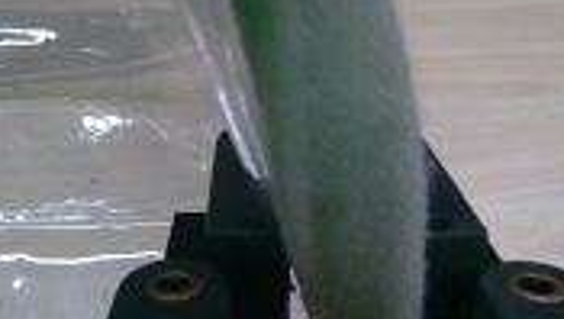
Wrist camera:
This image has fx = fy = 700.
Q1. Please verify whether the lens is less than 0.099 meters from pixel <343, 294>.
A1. Yes.

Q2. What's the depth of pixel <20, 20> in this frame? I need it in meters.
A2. About 0.28 meters.

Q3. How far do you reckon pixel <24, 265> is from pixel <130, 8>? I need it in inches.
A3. About 5 inches.

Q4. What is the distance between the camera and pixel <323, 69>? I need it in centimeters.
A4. About 6 centimeters.

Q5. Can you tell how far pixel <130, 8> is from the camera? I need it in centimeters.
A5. About 29 centimeters.

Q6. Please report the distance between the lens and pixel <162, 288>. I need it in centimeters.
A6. About 8 centimeters.

